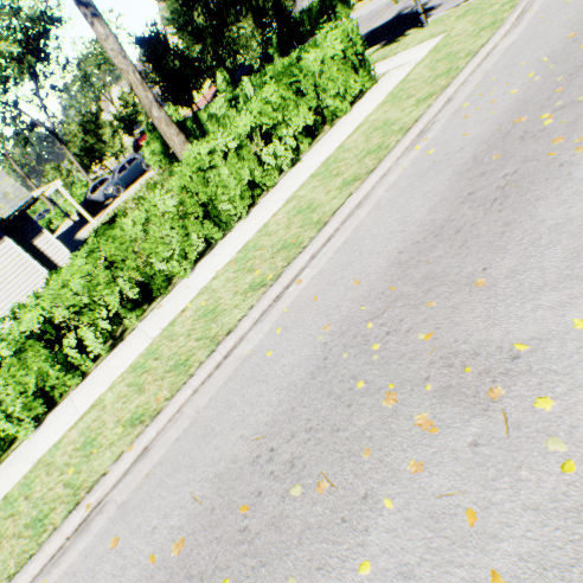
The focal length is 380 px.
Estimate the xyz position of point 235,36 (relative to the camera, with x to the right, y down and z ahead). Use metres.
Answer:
(-2.44, -10.77, 16.17)

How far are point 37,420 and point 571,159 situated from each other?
31.4 feet

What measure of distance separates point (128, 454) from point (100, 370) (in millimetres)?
2927

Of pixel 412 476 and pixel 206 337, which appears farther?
pixel 206 337

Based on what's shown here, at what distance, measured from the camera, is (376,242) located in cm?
542

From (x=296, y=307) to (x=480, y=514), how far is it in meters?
3.26

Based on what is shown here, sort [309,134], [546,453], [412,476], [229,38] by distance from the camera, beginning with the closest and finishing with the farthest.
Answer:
[546,453]
[412,476]
[309,134]
[229,38]

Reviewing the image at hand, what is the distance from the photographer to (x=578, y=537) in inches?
87.3

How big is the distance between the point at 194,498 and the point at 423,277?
135 inches

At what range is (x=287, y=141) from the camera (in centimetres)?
932

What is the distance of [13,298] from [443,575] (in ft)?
53.4

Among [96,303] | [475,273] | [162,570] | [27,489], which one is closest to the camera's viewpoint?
[162,570]

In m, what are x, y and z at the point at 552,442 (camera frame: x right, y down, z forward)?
(1.71, 1.00, 2.61)

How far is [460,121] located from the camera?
6696 mm

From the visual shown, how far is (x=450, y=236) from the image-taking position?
4.67 metres

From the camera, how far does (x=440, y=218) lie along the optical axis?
16.5 ft

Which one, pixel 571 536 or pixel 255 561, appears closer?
pixel 571 536

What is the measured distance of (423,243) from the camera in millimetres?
4842

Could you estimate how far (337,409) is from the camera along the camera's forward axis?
3696 mm

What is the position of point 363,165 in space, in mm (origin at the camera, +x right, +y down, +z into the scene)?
(1311, -2355, 7283)

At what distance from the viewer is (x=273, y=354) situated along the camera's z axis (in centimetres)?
483

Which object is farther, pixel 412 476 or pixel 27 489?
pixel 27 489

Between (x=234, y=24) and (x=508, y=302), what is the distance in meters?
18.0
